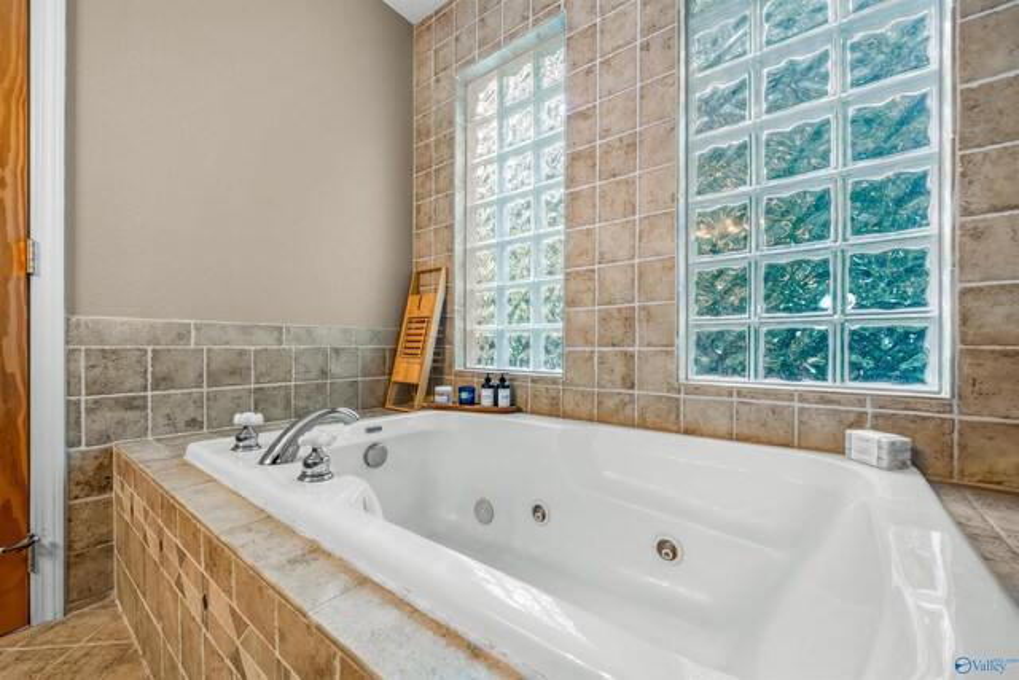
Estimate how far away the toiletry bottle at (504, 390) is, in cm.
179.3
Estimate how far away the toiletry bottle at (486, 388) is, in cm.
181.2
